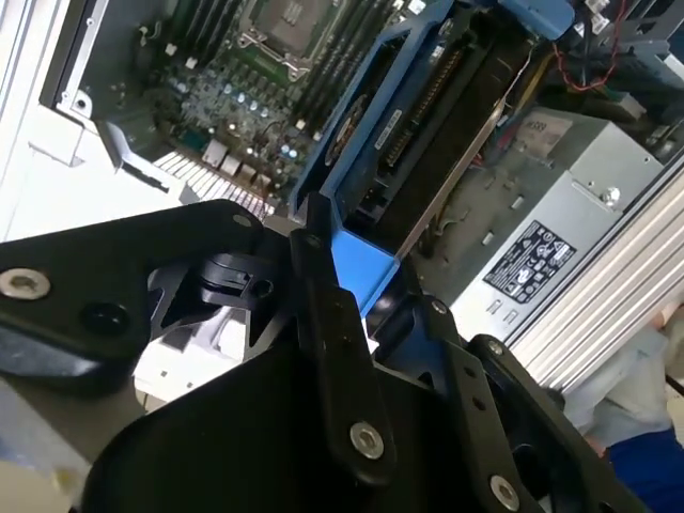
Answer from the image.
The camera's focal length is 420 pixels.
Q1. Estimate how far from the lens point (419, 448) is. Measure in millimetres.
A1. ~73 millimetres.

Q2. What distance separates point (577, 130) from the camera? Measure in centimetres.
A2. ~33.0 centimetres.

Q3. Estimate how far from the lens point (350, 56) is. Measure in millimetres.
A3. ~407 millimetres.

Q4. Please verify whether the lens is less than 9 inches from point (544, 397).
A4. Yep.

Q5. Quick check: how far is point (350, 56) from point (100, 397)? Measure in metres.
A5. ~0.407 metres.

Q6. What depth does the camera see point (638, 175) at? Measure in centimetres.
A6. ~32.1 centimetres.

